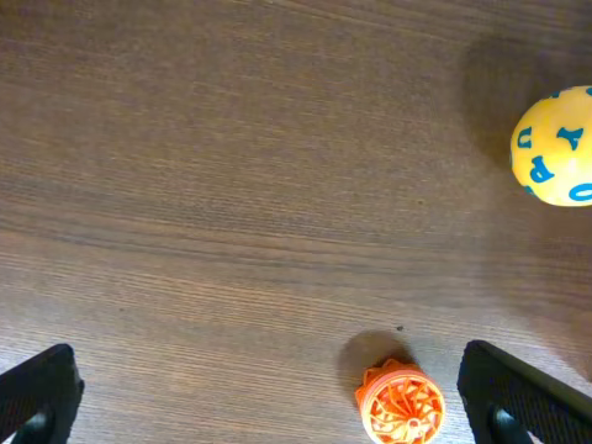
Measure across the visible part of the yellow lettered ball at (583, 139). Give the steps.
Actual span ≈ 6.3 cm
Endpoints: (583, 86), (583, 205)
Apparent span = 205 - 86 = 119 px
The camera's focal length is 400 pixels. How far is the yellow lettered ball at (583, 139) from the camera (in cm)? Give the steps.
Distance from the camera = focal length × actual span / apparent span = 400 × 6.3 / 119 = 21.2 cm
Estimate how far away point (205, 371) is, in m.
0.263
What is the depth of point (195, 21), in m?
0.249
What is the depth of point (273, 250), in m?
0.260
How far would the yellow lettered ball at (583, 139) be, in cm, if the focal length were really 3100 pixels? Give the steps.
Distance from the camera = focal length × actual span / apparent span = 3100 × 6.3 / 119 = 164.1 cm
